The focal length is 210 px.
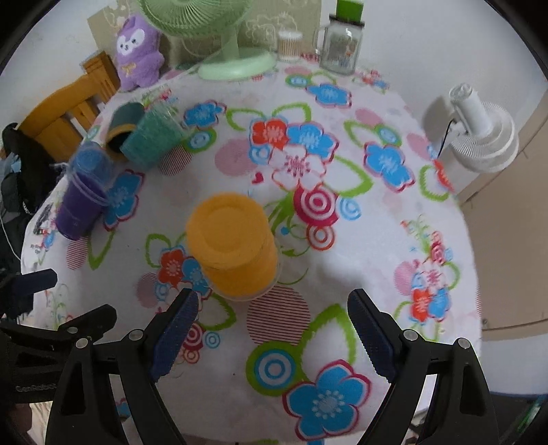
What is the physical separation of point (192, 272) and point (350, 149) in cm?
24.8

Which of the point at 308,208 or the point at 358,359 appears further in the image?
the point at 308,208

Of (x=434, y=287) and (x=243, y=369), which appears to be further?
(x=434, y=287)

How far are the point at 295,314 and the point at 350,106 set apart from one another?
1.092 feet

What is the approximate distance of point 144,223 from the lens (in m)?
0.220

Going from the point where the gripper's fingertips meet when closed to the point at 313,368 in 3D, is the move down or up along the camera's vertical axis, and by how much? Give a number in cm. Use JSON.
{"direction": "down", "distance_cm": 8.8}

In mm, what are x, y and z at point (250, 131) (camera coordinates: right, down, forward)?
(-29, -142, 267)

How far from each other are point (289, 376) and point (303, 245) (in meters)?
0.129

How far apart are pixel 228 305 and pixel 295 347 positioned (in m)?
0.074

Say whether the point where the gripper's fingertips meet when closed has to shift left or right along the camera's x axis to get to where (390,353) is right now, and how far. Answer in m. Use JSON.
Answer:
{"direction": "right", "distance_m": 0.045}

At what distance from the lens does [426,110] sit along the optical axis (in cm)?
51.4

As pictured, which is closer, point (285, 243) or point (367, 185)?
point (285, 243)

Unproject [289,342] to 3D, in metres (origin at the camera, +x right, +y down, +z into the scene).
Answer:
(0.016, 0.099, 0.175)

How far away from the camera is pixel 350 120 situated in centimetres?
28.1

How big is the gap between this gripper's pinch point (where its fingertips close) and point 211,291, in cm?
8.9

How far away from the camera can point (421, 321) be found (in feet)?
0.573

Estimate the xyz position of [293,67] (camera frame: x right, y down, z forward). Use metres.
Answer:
(0.045, -0.360, 0.351)

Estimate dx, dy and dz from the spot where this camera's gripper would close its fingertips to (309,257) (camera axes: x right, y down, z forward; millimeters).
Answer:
(36, -14, 75)

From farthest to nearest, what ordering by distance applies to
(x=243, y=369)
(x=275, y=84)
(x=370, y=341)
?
1. (x=275, y=84)
2. (x=243, y=369)
3. (x=370, y=341)

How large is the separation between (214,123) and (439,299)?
386mm

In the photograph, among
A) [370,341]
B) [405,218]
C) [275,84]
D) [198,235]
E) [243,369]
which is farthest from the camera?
[275,84]

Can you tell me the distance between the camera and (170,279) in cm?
19.6

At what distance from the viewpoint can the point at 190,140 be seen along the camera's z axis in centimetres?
26.5

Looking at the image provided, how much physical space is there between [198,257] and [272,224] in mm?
108

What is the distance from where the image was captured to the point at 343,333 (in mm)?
176

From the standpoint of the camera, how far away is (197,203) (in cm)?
22.8

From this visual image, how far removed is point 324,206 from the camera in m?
0.224
